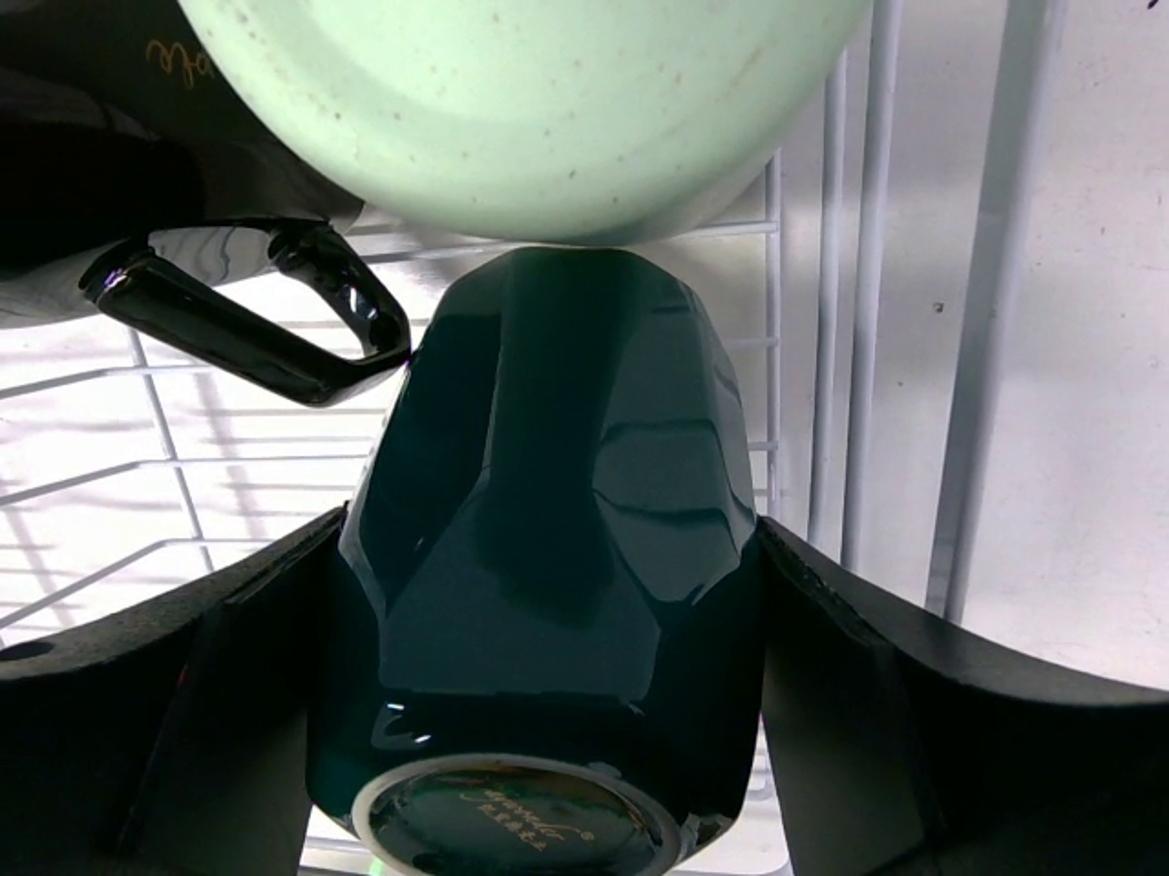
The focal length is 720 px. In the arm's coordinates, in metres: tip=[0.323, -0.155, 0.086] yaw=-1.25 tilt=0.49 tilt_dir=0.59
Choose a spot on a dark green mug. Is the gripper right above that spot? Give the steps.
Dark green mug: at (537, 701)
Where the gripper would land: (553, 527)
Offset right in the picture ≈ 0.010 m (as if seen from straight overhead; perspective puts the point's pixel left of the landing spot)
Offset up in the picture ≈ 0.011 m (as if seen from straight overhead; perspective puts the point's pixel below the landing spot)
Picture right, in the arm's axes = (cos(yaw), sin(yaw)) = (cos(-1.25), sin(-1.25)) = (0.315, -0.949)
Picture up, in the arm's axes = (-sin(yaw), cos(yaw)) = (0.949, 0.315)
Move = offset right · picture right + offset up · picture up = 0.010 · (0.315, -0.949) + 0.011 · (0.949, 0.315) = (0.014, -0.006) m
Goal = tip + move = (0.323, -0.155) + (0.014, -0.006) = (0.337, -0.161) m
Length of the move = √(0.014² + (-0.006)²) = 0.015 m
Lined up (within 0.02 m)? 0.015 < 0.02, so yes
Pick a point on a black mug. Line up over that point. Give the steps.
Black mug: at (152, 192)
Where the gripper would land: (553, 527)
Offset right in the picture ≈ -0.057 m
Offset up in the picture ≈ 0.067 m
Picture right, in the arm's axes = (cos(yaw), sin(yaw)) = (cos(-1.25), sin(-1.25)) = (0.315, -0.949)
Picture up, in the arm's axes = (-sin(yaw), cos(yaw)) = (0.949, 0.315)
Move = offset right · picture right + offset up · picture up = -0.057 · (0.315, -0.949) + 0.067 · (0.949, 0.315) = (0.046, 0.075) m
Goal = tip + move = (0.323, -0.155) + (0.046, 0.075) = (0.369, -0.080) m
Length of the move = √(0.046² + 0.075²) = 0.088 m
Lined up before moving (within 0.02 m)? 0.088 ≥ 0.02, so no
